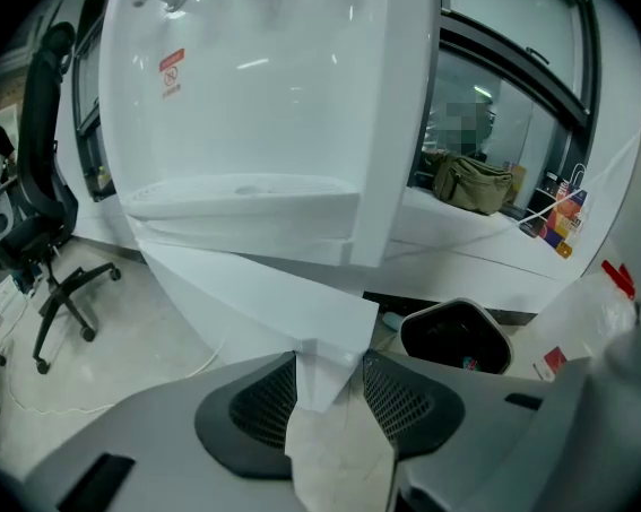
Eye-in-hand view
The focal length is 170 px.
Question: If you measured from the camera, would the surface at 252,307 or the surface at 192,262 be closer?
Answer: surface at 252,307

Question: The surface at 438,223: less than 300 mm from camera?
Answer: no

Question: Could you work out the distance between the surface at 252,307 and the surface at 331,258 (millimeters)? Leave out the unit.
Answer: 66

Question: how far the surface at 330,201 from the surface at 438,223
(in millimeters) Leave out the unit.
Answer: 410

Question: What distance separates the surface at 192,262 from the surface at 276,123 (millimeters)? Leave out the unit.
Answer: 125

Question: Tell me how far into the scene the surface at 331,258 sits, measured from the camera. (in millimeters) Leave out the unit.
Answer: 129

Question: How far does the camera sit from the surface at 346,112 (millimeters)? Leave out the unit.
Answer: 91

Question: Can you tell how far the surface at 276,123 is from the camera (millimeters)? Leave out the unit.
Answer: 104

